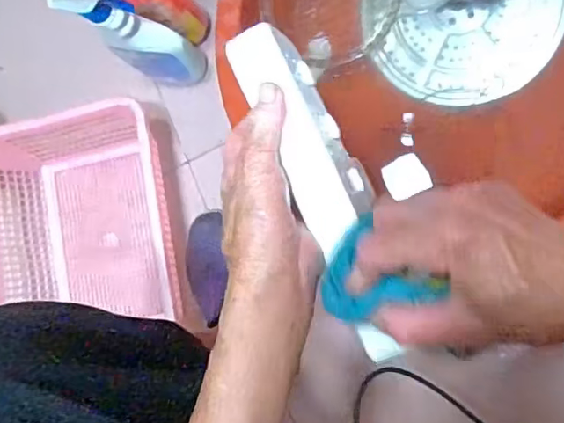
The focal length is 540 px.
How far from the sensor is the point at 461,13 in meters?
0.65

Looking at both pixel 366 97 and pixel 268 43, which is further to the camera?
pixel 366 97

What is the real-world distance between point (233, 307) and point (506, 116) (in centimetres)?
46.9

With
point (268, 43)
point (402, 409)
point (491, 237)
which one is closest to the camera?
point (491, 237)

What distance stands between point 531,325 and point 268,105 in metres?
0.19

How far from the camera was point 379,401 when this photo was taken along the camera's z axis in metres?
0.68

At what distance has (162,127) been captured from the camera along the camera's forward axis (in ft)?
2.53

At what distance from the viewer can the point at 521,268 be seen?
0.789ft

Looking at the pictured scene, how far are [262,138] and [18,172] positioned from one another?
62.3 centimetres

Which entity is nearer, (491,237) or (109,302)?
(491,237)

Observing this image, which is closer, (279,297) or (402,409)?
(279,297)

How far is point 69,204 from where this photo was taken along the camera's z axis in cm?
82.6

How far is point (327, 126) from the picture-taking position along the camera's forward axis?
0.37m

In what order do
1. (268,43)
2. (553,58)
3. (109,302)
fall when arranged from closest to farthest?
(268,43), (553,58), (109,302)

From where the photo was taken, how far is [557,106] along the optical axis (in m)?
0.59

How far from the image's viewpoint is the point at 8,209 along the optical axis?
2.608 feet

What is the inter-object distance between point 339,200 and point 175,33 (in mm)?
465

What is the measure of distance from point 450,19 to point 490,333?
510 millimetres

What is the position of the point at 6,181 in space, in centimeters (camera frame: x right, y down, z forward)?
(-38.2, -4.3, 80.2)

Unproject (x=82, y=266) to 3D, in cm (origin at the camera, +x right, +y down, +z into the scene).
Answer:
(-28.5, 7.9, 81.5)

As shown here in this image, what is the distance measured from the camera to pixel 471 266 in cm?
24.8

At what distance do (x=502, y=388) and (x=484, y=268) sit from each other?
18.57 inches

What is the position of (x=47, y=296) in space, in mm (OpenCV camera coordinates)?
(-331, 122, 814)
